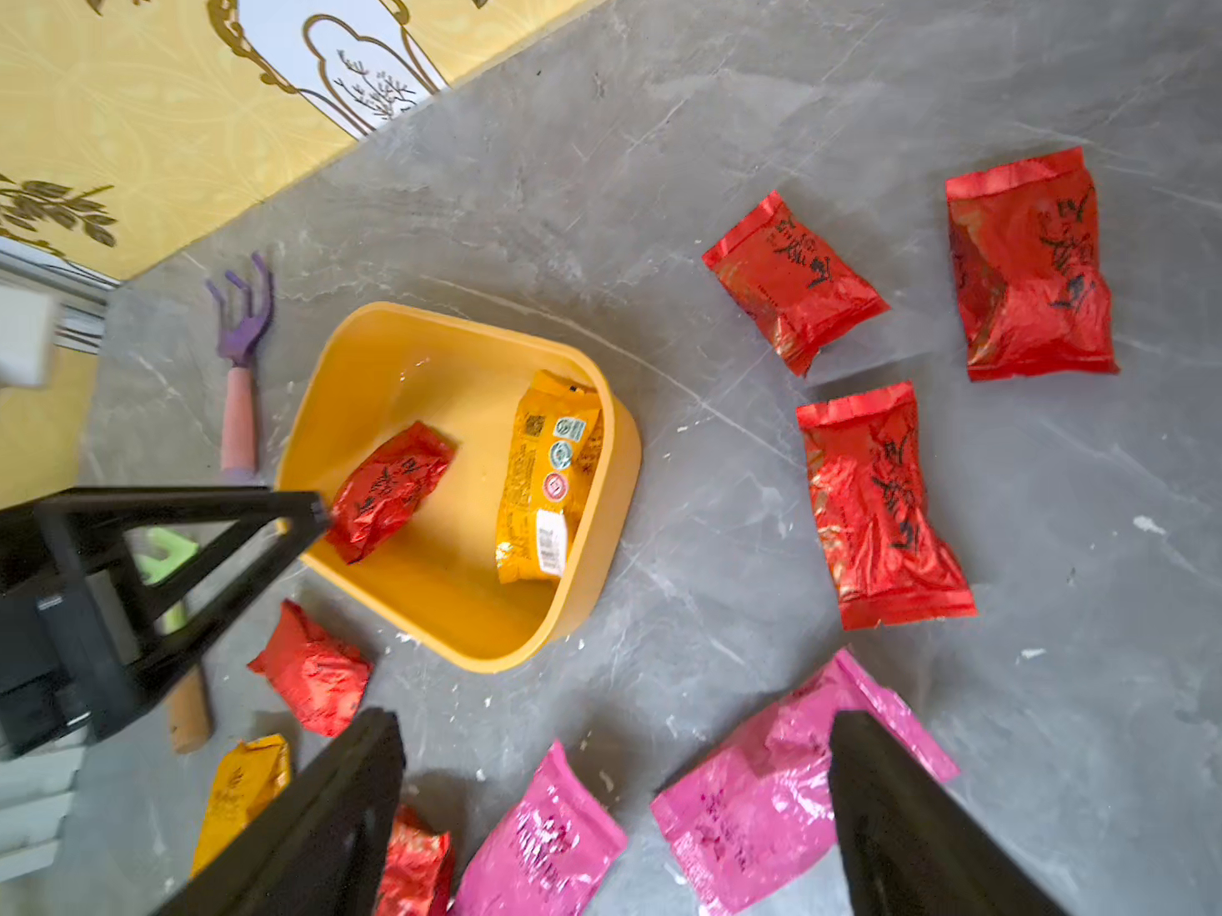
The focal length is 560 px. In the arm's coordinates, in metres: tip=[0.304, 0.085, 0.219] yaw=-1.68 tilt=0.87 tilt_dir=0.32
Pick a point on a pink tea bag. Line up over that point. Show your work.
Pink tea bag: at (745, 820)
Spot straight below the gripper: (800, 656)
Error right in the image ≈ -0.024 m
Error up in the image ≈ -0.061 m
Image right, in the arm's axes = (cos(yaw), sin(yaw)) = (cos(-1.68), sin(-1.68)) = (-0.109, -0.994)
Image up, in the arm's axes = (-sin(yaw), cos(yaw)) = (0.994, -0.109)
Move = error right × image right + error up × image up = -0.024 × (-0.109, -0.994) + (-0.061) × (0.994, -0.109) = (-0.058, 0.031) m
New position = tip + move = (0.304, 0.085) + (-0.058, 0.031) = (0.246, 0.116) m
Length of the move = √((-0.058)² + 0.031²) = 0.066 m
Lined up before the move (within 0.02 m)? 0.066 ≥ 0.02, so no
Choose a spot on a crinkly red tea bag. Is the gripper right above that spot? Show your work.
Crinkly red tea bag: at (1023, 209)
Spot straight below the gripper: (800, 656)
Error right in the image ≈ 0.118 m
Error up in the image ≈ 0.183 m
Image right, in the arm's axes = (cos(yaw), sin(yaw)) = (cos(-1.68), sin(-1.68)) = (-0.109, -0.994)
Image up, in the arm's axes = (-sin(yaw), cos(yaw)) = (0.994, -0.109)
Move = error right × image right + error up × image up = 0.118 × (-0.109, -0.994) + 0.183 × (0.994, -0.109) = (0.169, -0.137) m
New position = tip + move = (0.304, 0.085) + (0.169, -0.137) = (0.473, -0.052) m
Length of the move = √(0.169² + (-0.137)²) = 0.218 m
Lined up (within 0.02 m)? 0.218 ≥ 0.02, so no
